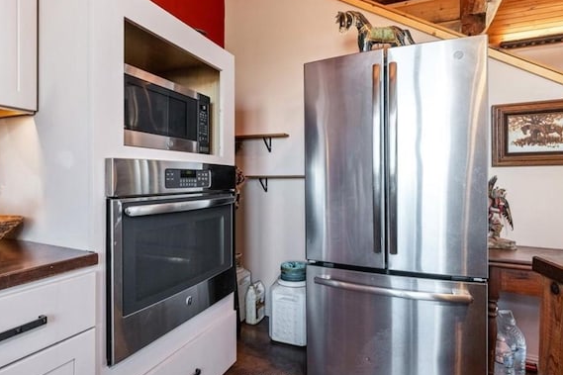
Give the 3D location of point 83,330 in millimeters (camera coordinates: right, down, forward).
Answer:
(-616, 445, 984)

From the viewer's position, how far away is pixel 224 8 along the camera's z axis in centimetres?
269

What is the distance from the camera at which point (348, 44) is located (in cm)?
228

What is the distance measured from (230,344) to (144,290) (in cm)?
80

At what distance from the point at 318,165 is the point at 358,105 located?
361mm

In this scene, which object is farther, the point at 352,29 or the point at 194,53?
the point at 352,29

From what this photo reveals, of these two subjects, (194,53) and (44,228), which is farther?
(194,53)

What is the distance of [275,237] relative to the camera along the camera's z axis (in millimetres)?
2577

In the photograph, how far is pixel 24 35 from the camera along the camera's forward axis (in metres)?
1.10

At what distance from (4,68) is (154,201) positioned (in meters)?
0.67

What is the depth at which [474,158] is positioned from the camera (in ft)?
4.54

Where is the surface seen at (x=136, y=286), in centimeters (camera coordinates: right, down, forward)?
(-53, 36, 115)

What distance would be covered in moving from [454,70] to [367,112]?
1.32 ft

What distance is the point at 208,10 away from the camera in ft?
8.16

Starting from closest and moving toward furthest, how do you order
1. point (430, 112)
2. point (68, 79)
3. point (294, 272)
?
point (68, 79), point (430, 112), point (294, 272)

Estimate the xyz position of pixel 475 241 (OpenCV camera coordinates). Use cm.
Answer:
(84, 24, 140)

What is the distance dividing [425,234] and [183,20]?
2.10m

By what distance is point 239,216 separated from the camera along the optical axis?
270 cm

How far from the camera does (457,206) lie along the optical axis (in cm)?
141

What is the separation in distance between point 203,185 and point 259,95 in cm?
132

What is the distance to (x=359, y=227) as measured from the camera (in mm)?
1564

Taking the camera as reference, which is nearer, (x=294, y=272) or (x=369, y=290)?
(x=369, y=290)

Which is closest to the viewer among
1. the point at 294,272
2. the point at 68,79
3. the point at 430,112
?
the point at 68,79
